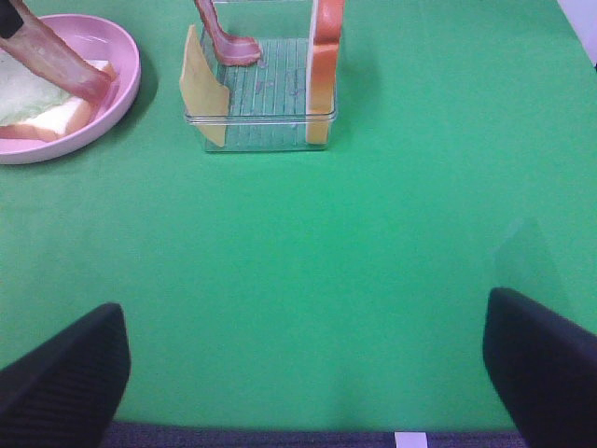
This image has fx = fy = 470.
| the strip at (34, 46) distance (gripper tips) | 38.8 centimeters |
